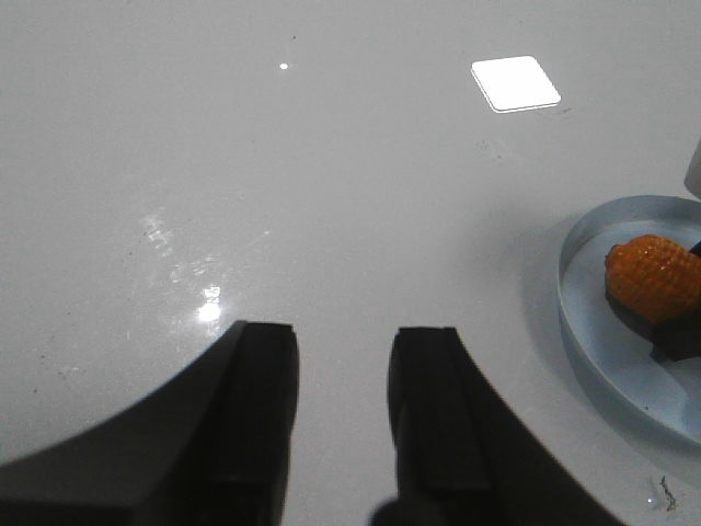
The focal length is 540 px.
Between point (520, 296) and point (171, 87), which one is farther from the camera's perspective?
point (171, 87)

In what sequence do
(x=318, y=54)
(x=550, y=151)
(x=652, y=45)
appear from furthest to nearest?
(x=652, y=45) → (x=318, y=54) → (x=550, y=151)

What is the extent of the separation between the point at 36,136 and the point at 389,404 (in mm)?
426

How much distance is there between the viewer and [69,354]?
32.3 centimetres

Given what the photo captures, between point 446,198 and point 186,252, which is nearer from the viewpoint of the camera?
point 186,252

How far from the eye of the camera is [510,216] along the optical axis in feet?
1.333

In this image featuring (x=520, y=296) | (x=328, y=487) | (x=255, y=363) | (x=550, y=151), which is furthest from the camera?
(x=550, y=151)

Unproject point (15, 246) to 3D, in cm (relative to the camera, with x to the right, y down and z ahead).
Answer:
(-22.7, 0.5, 36.7)

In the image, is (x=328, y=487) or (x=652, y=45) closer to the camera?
(x=328, y=487)

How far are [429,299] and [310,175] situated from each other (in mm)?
138

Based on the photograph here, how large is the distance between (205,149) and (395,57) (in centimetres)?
20.9

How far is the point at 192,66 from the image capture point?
49.3 cm

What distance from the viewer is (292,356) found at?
0.347 ft

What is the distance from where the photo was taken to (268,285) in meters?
0.360

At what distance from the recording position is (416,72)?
50.5 cm

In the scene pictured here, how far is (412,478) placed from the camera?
0.077 meters

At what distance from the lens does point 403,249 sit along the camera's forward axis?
38.3 cm

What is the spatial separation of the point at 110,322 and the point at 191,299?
0.163 feet

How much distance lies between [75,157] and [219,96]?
0.416 ft

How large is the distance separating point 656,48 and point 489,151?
25.0 cm

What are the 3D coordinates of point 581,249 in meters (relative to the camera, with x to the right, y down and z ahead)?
(0.165, 0.008, 0.389)

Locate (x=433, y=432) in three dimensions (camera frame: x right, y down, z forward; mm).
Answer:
(12, 29, 82)

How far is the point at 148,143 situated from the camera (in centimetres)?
43.2
